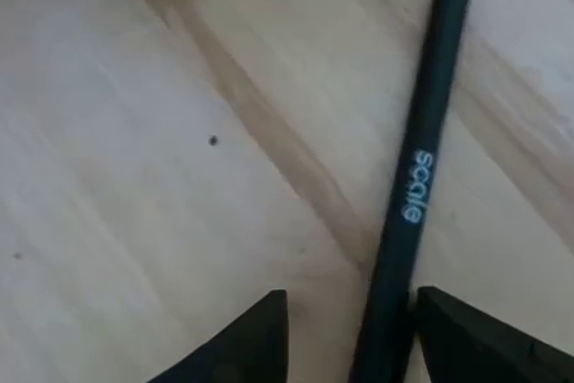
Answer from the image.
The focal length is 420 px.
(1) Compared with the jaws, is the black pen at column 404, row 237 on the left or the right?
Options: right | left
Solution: right
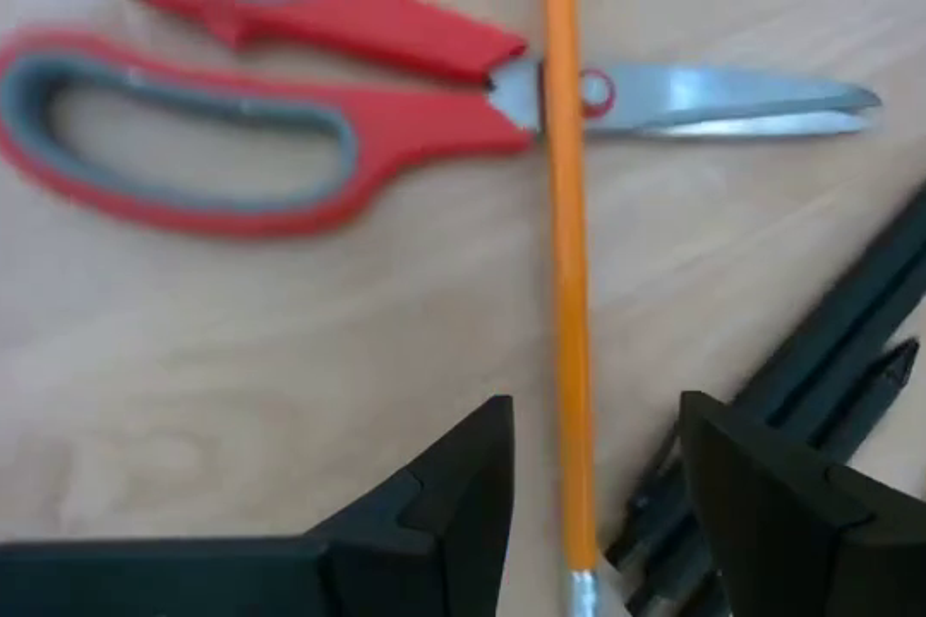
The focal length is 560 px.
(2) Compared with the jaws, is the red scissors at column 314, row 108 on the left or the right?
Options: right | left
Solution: left
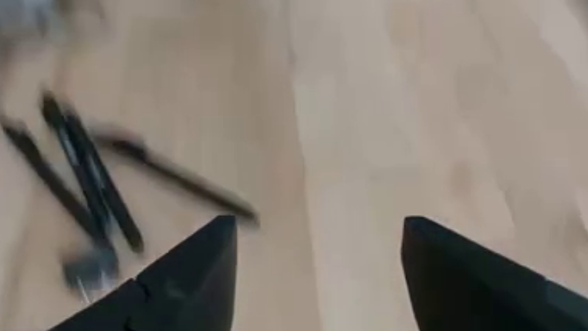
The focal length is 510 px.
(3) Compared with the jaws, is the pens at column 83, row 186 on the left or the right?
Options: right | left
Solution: left
